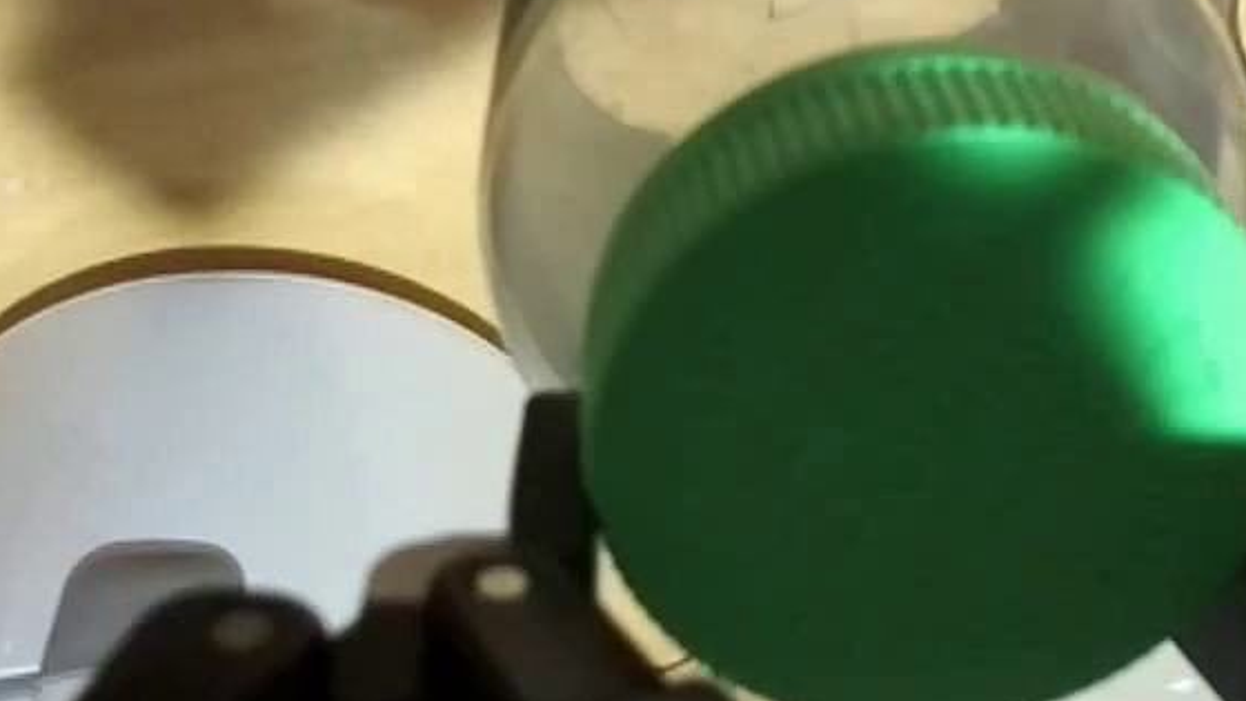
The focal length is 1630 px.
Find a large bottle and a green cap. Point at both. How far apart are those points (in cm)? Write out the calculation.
Large bottle: at (879, 277), depth ≈ 12.3 cm
Green cap: at (940, 439), depth ≈ 12.9 cm
Offset across the image ≈ 1.4 cm
Depth offset = 12.9 - 12.3 = 0.6 cm
Distance = sqrt(offset across the image^2 + depth offset^2) = sqrt(1.4^2 + 0.6^2) = 1.5 cm
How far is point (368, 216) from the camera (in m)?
0.59
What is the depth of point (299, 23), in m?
0.54
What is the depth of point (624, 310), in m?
0.13
